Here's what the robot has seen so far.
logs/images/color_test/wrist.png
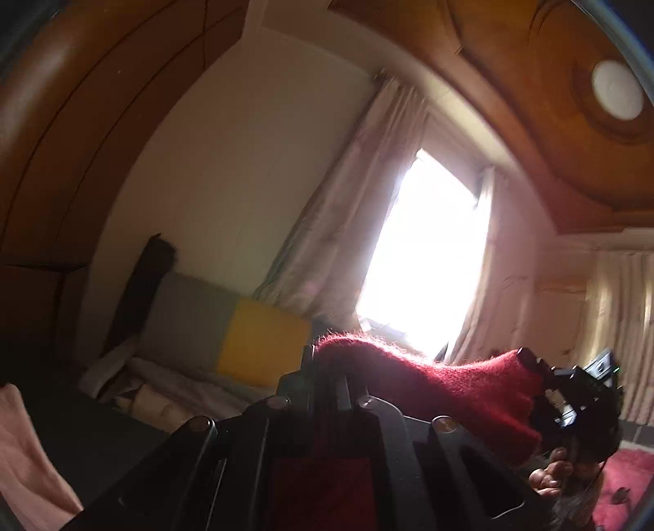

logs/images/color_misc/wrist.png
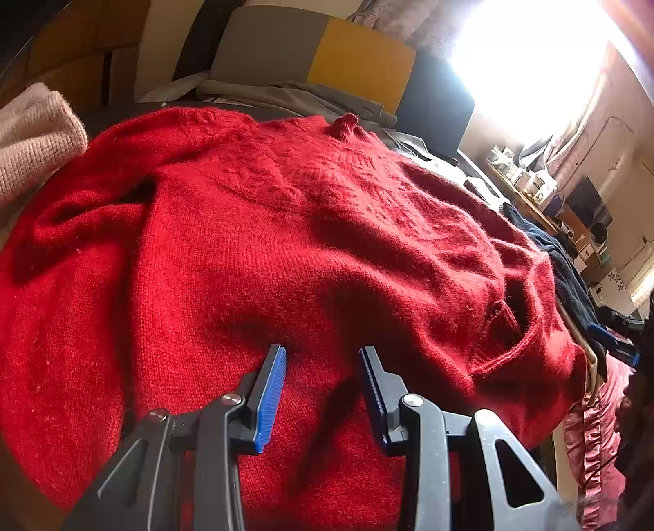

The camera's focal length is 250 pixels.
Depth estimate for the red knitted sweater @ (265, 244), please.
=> Approximately 0.16 m.
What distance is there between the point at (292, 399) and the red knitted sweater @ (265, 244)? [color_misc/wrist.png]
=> ~0.10 m
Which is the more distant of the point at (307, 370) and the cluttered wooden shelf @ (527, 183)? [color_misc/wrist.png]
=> The cluttered wooden shelf @ (527, 183) is deeper.
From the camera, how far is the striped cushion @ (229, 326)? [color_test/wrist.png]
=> I'd say 1.06 m.
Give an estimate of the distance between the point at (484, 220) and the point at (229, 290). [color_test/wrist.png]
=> 2.05 m or so.
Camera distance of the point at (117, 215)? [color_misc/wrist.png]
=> Roughly 0.13 m from the viewpoint.
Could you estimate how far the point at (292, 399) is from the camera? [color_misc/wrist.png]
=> It's about 0.11 m away.
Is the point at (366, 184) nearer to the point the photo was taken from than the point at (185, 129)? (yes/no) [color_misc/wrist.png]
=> No.
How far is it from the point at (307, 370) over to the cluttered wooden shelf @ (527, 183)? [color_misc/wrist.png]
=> It's about 1.66 m.
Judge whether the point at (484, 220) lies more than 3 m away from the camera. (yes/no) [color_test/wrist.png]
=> No.
